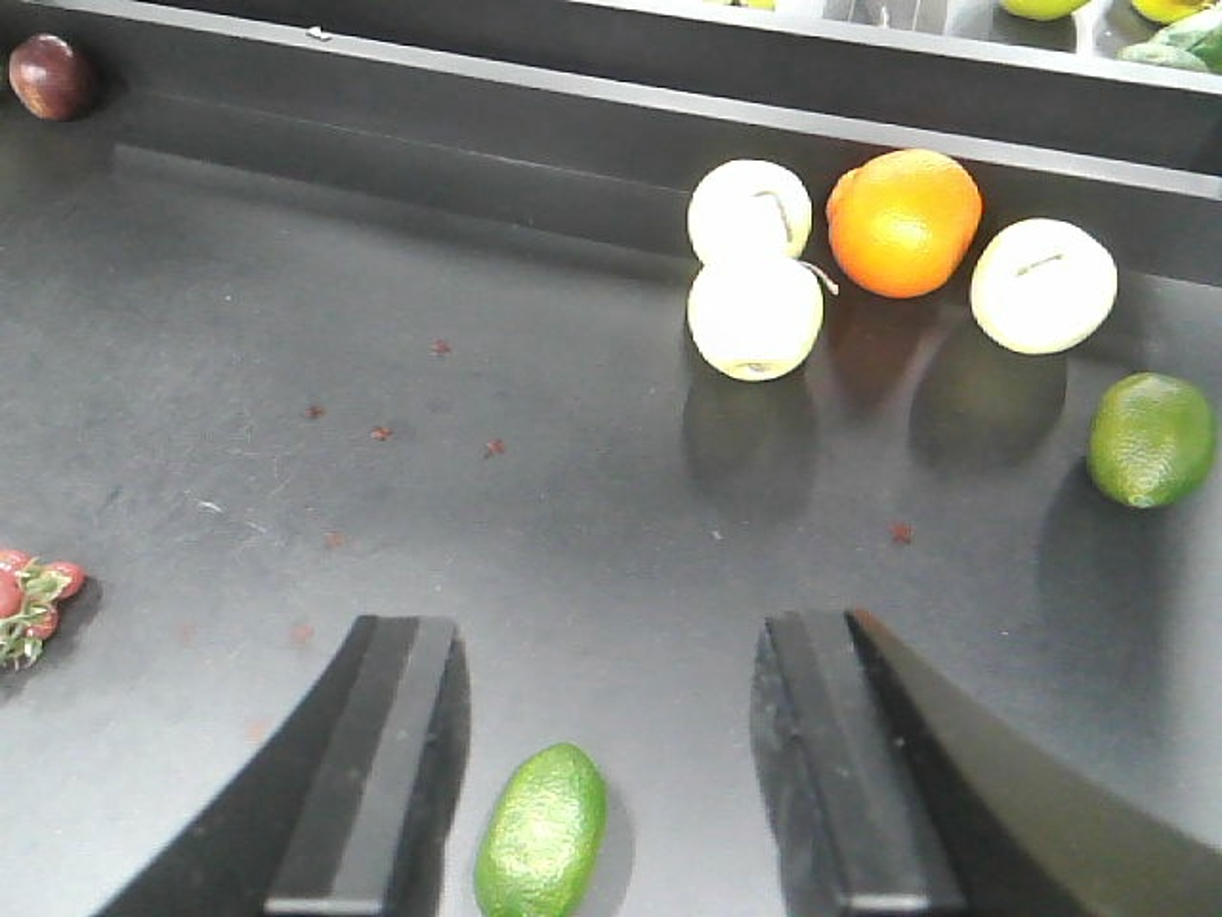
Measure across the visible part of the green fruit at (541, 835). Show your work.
Physical size ≈ 4.6 cm
Opposite edges: (493, 817), (595, 855)
Size in pixels = √((595 - 493)² + (855 - 817)²) = 109 px
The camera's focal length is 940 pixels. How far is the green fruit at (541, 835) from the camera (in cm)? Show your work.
Distance = focal length · physical size / size in pixels = 940 · 4.6 / 109 = 39.7 cm
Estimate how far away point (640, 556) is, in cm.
53.0
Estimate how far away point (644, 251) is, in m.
0.69
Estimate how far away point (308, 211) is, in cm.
71.9
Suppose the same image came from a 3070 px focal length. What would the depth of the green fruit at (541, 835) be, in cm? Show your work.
Distance = focal length · physical size / size in pixels = 3070 · 4.6 / 109 = 129.6 cm
